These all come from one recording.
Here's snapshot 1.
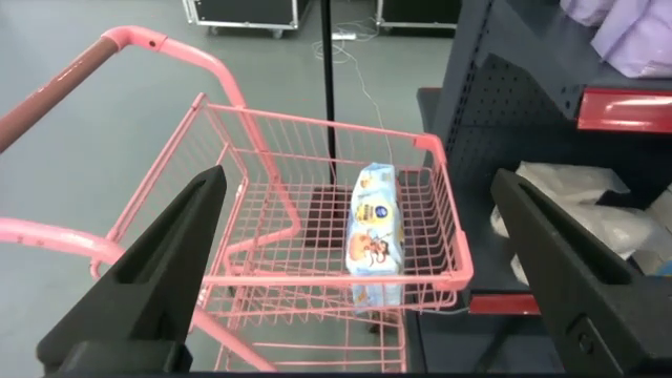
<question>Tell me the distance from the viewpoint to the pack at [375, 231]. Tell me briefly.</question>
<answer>Close to 19.6 inches.</answer>
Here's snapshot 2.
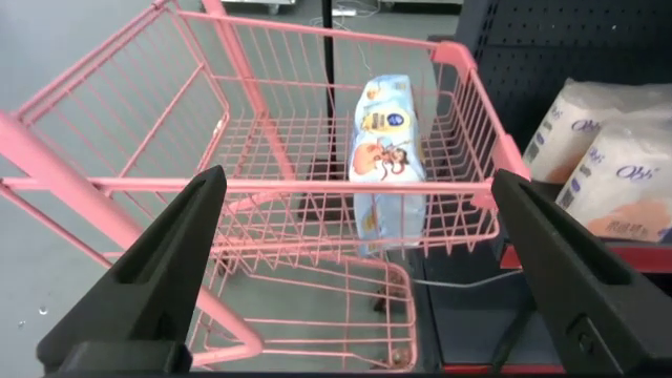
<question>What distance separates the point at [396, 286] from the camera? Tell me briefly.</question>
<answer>Close to 34.4 inches.</answer>
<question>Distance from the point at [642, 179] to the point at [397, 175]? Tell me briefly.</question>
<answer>About 13.6 inches apart.</answer>
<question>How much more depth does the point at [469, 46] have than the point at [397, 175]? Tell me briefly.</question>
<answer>10.6 inches behind.</answer>
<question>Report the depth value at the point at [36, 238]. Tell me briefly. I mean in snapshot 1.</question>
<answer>Around 12.9 inches.</answer>
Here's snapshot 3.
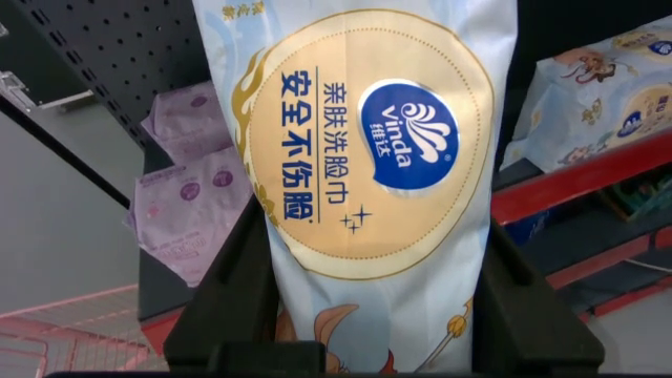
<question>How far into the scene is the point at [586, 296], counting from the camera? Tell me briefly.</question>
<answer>The camera is 41.2 inches from the point at [586, 296].</answer>
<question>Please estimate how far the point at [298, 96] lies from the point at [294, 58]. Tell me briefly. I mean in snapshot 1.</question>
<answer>Somewhere around 16.7 inches.</answer>
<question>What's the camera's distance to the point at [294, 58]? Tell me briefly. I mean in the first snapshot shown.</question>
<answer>87.7 inches or so.</answer>
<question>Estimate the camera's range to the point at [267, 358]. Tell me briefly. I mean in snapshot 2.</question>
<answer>I'd estimate 31.7 inches.</answer>
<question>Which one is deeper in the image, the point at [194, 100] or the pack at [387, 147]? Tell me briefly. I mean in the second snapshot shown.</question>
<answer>the point at [194, 100]</answer>
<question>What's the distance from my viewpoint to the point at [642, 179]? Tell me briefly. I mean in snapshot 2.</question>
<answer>Approximately 17.3 inches.</answer>
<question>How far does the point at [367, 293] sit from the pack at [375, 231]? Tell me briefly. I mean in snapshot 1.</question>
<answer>Roughly 3.4 inches in a straight line.</answer>
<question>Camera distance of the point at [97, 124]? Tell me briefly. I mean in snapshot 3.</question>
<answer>Roughly 82.8 inches.</answer>
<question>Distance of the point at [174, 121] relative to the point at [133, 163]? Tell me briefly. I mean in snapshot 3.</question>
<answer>They're about 68.5 inches apart.</answer>
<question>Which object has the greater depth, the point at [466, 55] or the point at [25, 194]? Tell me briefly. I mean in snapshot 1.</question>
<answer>The point at [25, 194], it's more distant.</answer>
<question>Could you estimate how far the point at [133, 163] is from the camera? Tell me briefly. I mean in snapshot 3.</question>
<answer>Approximately 73.6 inches.</answer>
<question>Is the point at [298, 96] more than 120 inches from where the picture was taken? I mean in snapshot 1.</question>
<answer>nope</answer>
